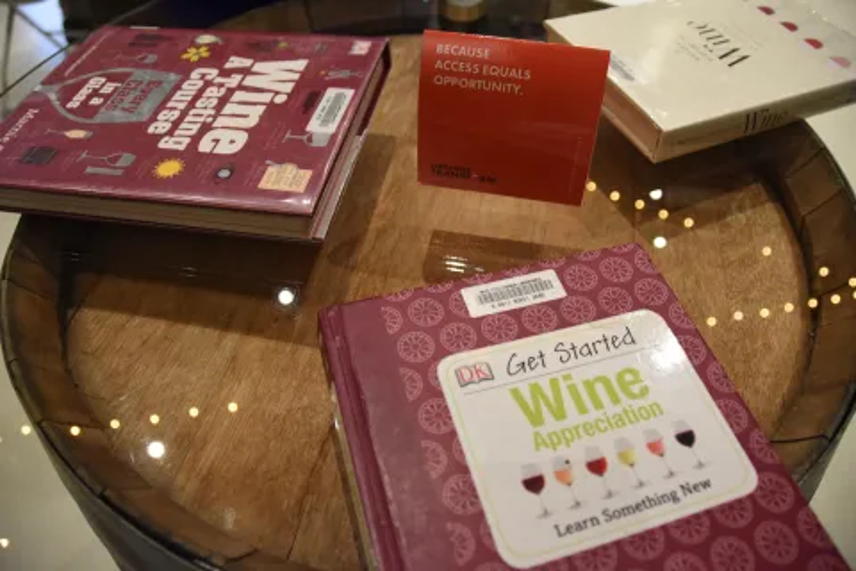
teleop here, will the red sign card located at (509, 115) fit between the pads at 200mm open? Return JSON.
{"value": true}
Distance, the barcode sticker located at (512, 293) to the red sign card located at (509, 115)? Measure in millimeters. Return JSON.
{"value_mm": 120}
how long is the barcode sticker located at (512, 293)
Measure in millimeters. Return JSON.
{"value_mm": 54}
